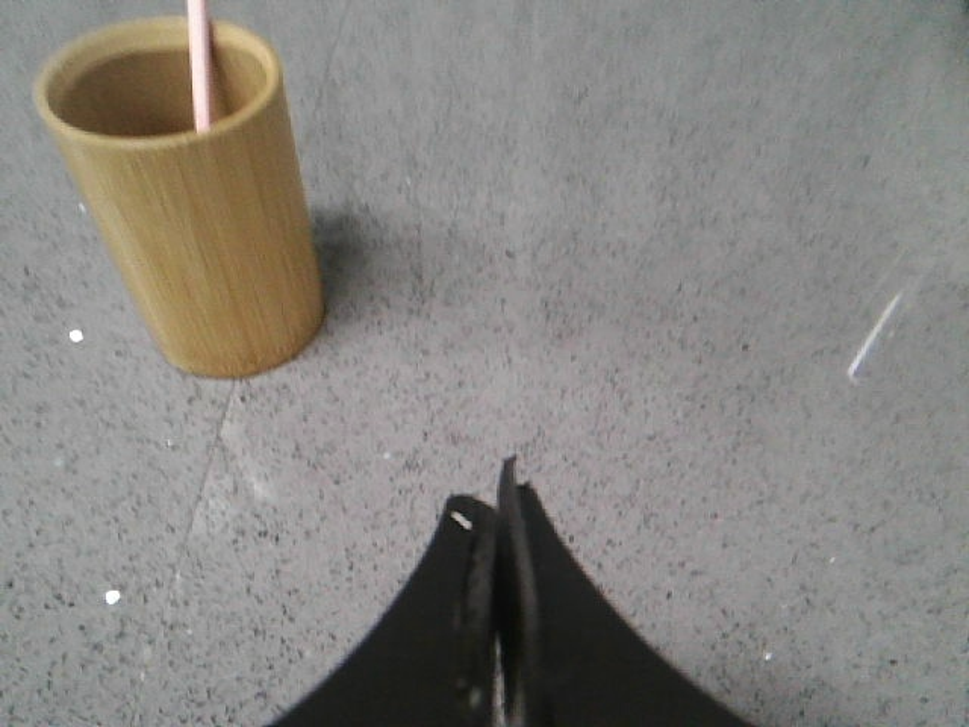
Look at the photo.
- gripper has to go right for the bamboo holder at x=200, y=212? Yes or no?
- No.
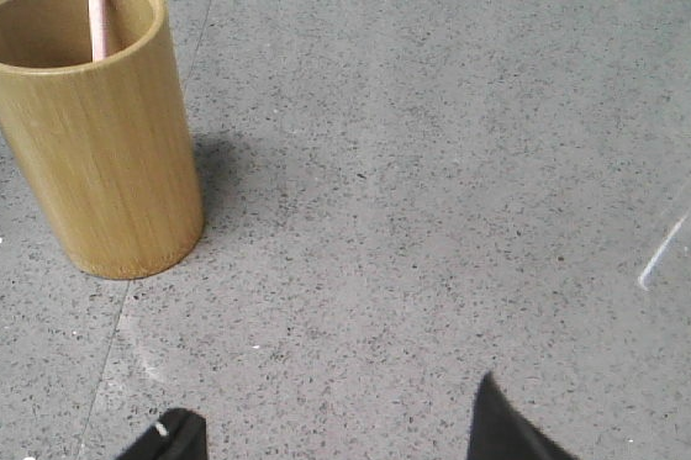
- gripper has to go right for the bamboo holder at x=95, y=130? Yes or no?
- No.
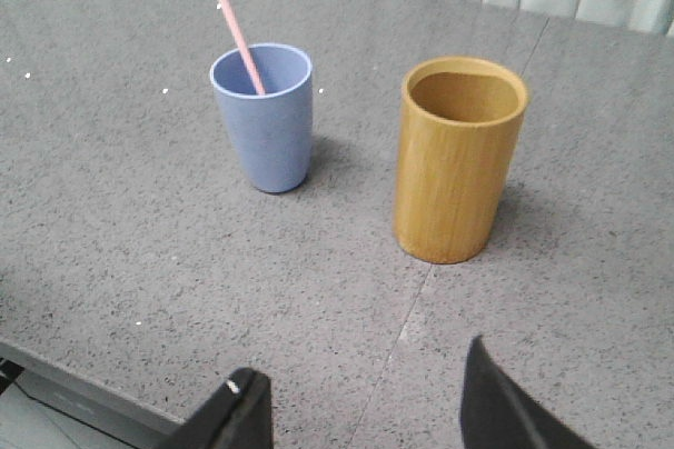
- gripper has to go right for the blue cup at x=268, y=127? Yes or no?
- No.
